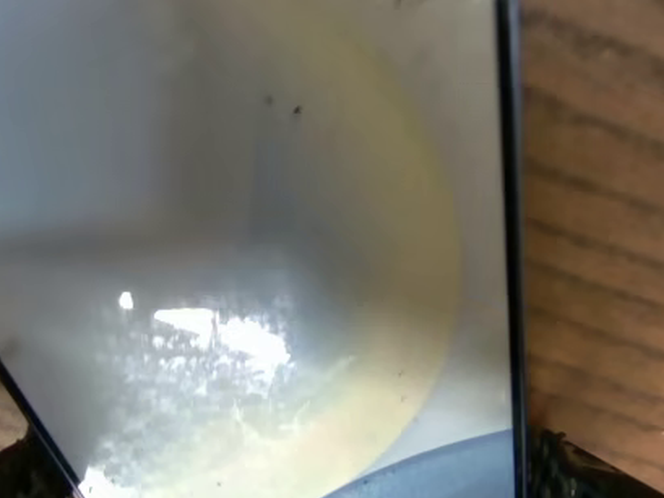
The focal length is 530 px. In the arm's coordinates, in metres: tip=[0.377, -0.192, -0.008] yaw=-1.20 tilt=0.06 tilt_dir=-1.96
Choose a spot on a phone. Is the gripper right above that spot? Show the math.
Phone: at (190, 169)
Spot straight below the gripper: (293, 463)
Offset right in the picture ≈ -0.014 m
Offset up in the picture ≈ 0.054 m
Picture right, in the arm's axes = (cos(yaw), sin(yaw)) = (cos(-1.20), sin(-1.20)) = (0.362, -0.932)
Picture up, in the arm's axes = (-sin(yaw), cos(yaw)) = (0.932, 0.362)
Move = offset right × picture right + offset up × picture up = -0.014 × (0.362, -0.932) + 0.054 × (0.932, 0.362) = (0.045, 0.033) m
Target = tip + move = (0.377, -0.192) + (0.045, 0.033) = (0.422, -0.159) m
Length of the move = √(0.045² + 0.033²) = 0.056 m
Lined up (within 0.02 m)? 0.056 ≥ 0.02, so no
